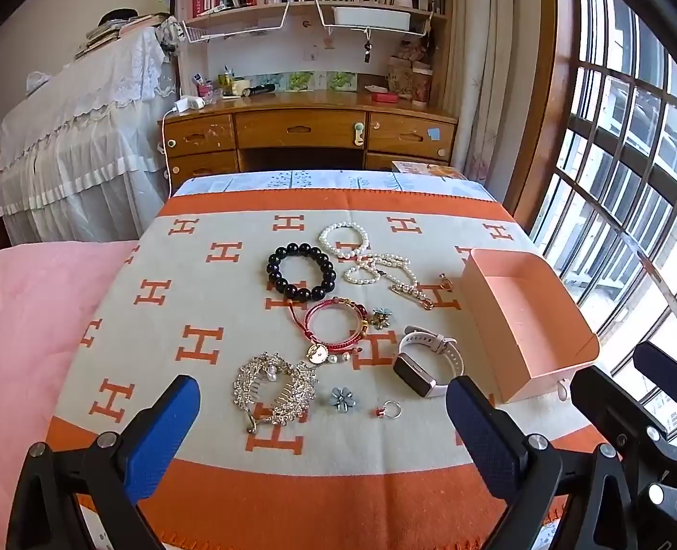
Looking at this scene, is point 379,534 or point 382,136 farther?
point 382,136

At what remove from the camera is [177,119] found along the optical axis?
2.979ft

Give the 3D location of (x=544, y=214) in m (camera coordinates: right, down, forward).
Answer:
(0.724, -0.224, 0.828)

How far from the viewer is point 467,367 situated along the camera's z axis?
0.257m

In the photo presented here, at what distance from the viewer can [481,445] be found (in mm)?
74

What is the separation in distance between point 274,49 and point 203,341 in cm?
152.4

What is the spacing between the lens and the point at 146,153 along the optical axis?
998 millimetres

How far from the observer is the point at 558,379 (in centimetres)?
20.7

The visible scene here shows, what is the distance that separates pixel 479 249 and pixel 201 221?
1.333 ft

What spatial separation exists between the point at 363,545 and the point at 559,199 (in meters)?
1.104

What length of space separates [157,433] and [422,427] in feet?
0.682

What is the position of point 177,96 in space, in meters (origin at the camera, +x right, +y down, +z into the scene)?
(-0.744, -0.874, 1.047)

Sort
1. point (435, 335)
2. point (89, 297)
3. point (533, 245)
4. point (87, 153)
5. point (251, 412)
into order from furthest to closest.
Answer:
1. point (87, 153)
2. point (89, 297)
3. point (533, 245)
4. point (435, 335)
5. point (251, 412)

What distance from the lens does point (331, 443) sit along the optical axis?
201 mm

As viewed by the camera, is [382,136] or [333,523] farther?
[382,136]

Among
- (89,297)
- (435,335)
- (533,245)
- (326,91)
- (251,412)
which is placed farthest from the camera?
(326,91)

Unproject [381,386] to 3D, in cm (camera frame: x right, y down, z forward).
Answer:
(3.9, 9.7, 24.1)

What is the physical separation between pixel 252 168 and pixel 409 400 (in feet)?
3.745

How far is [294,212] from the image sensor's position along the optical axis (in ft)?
1.471

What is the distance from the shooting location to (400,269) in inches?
14.09

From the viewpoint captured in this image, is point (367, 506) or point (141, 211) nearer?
point (367, 506)

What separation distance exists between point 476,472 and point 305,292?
242 millimetres

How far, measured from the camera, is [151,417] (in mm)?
69
